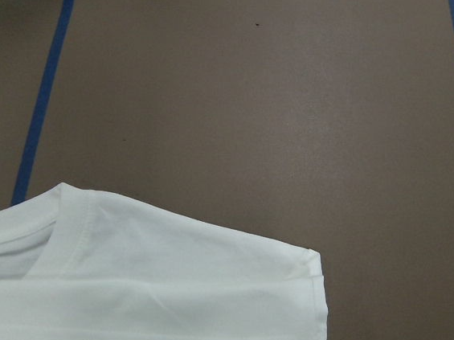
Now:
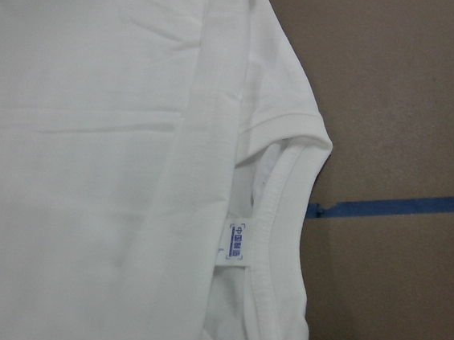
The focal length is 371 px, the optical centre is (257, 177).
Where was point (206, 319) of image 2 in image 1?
out of view
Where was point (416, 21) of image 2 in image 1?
[292, 174]
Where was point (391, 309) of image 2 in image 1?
out of view
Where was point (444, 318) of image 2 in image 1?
out of view
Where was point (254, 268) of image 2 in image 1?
out of view
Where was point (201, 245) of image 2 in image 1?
out of view
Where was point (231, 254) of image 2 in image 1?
out of view
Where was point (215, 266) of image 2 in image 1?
out of view
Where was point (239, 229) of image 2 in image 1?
out of view
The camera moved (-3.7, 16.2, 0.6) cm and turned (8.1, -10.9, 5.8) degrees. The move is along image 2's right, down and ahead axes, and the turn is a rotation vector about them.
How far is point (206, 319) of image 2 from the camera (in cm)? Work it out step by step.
Match in image 1: out of view, so can't triangulate
Depth by eye ≈ 20.1 cm
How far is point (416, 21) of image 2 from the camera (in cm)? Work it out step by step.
Match in image 1: (292, 174)
Lens distortion: small
With the camera's turn undone = (292, 174) rotated by (-8.1, 10.9, -5.8) degrees = (368, 220)
Shift in y = 220 - 21 = 199 px
Pixels from centre = 220 - 177 = 43 px
Depth = (focal length · move down - pixels from centre · move ahead) / shift = (371 · 16.2 - 43 · 0.6) / 199 = (6010.2 - 25.8) / 199 = 5984.4 / 199 = 30.1 cm
